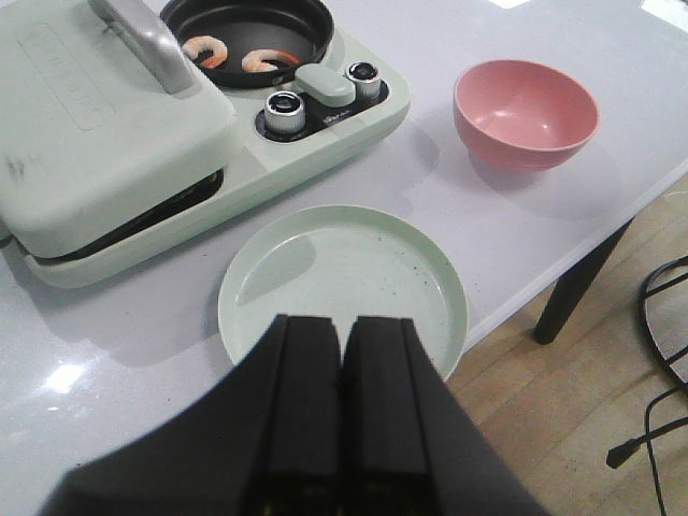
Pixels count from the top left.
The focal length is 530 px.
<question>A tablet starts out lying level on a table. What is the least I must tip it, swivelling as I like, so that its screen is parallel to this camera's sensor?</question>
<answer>Approx. 36°.</answer>
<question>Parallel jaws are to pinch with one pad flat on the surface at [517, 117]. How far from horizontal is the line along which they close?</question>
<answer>Approx. 61°.</answer>
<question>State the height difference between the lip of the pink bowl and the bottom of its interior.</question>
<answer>Approx. 5.6 cm.</answer>
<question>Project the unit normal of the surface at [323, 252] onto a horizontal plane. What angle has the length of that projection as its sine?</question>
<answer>Approx. 1°.</answer>
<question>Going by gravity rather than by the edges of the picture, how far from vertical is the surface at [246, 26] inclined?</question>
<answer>Approx. 89°.</answer>
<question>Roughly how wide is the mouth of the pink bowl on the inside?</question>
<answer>Approx. 12.7 cm.</answer>
